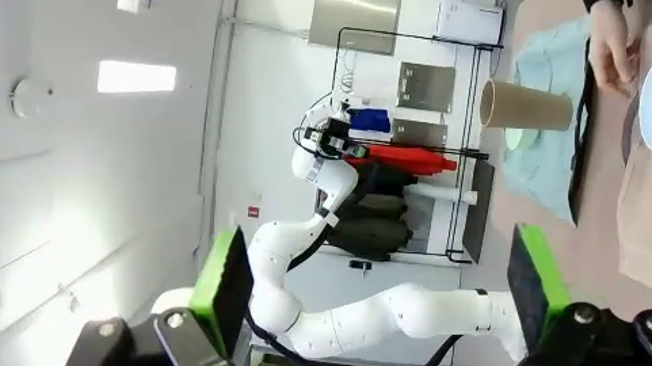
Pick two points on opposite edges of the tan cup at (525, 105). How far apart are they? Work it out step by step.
Physical size ≈ 7.0 cm
Opposite edges: (524, 128), (527, 89)
Size in pixels = sqrt((527 - 524)^2 + (128 - 89)^2) = 39 px
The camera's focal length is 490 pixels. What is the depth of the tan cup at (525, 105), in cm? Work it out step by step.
Depth = focal length * physical size / size in pixels = 490 * 7.0 / 39 = 87.9 cm
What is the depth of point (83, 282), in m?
2.34
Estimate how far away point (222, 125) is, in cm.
438.6
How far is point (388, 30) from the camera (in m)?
4.38
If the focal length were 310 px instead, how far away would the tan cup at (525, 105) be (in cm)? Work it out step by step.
Depth = focal length * physical size / size in pixels = 310 * 7.0 / 39 = 55.6 cm
